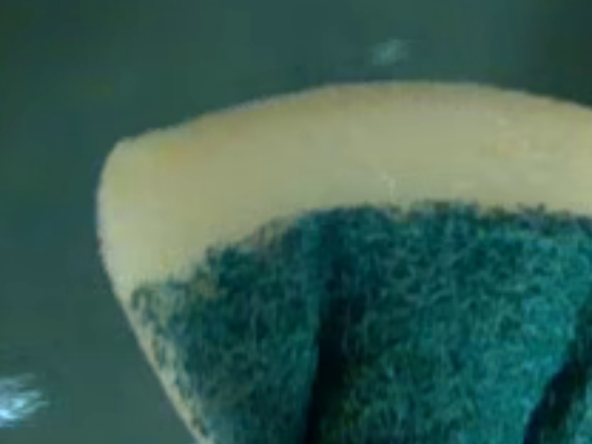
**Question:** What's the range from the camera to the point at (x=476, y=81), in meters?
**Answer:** 0.219 m.

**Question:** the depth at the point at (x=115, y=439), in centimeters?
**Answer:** 23.4 cm.

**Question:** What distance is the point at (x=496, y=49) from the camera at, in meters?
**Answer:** 0.218 m.

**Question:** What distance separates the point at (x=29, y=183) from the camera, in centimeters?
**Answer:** 22.6 cm.

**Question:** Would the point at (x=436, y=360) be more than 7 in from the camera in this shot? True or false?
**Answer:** False.

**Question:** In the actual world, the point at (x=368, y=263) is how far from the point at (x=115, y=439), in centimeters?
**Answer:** 17.6 cm.

